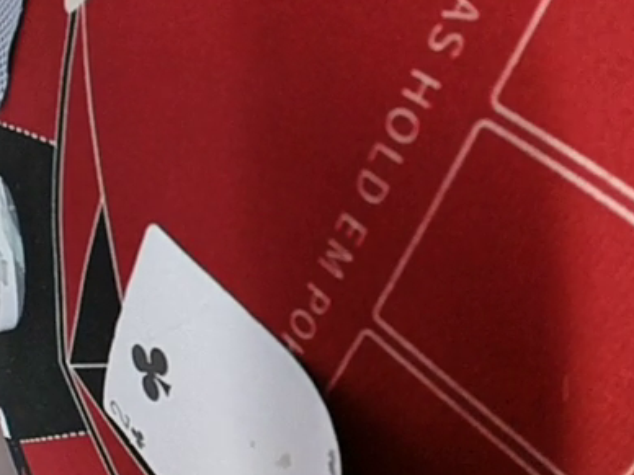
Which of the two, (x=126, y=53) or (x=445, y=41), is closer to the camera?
(x=445, y=41)

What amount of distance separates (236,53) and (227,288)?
45 millimetres

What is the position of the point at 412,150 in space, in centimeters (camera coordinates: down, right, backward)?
(-1.3, 1.4, -7.8)

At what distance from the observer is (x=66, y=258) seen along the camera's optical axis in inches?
5.82

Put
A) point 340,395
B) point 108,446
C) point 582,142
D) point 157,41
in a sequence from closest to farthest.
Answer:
point 582,142
point 340,395
point 157,41
point 108,446

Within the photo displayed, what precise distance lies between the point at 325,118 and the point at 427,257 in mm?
28

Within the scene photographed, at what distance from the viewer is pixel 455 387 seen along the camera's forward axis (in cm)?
7.7

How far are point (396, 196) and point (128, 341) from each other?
0.272ft

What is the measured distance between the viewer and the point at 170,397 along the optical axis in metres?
0.121

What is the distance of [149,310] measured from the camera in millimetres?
123

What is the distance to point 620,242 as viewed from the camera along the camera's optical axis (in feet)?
0.201

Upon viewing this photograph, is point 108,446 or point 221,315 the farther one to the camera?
point 108,446

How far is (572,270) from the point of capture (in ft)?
0.214

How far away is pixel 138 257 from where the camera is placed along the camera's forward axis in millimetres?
124

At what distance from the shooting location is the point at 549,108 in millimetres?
65

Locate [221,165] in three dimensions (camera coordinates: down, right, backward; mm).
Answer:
(-14, -18, -103)

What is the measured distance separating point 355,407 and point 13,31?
0.164 m

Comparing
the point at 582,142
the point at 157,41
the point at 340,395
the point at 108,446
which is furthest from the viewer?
the point at 108,446

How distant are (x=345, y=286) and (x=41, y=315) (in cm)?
12.4

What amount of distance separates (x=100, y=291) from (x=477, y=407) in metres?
0.102

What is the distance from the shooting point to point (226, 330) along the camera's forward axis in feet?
0.348

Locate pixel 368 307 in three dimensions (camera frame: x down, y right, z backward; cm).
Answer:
(1.1, 0.8, -8.6)
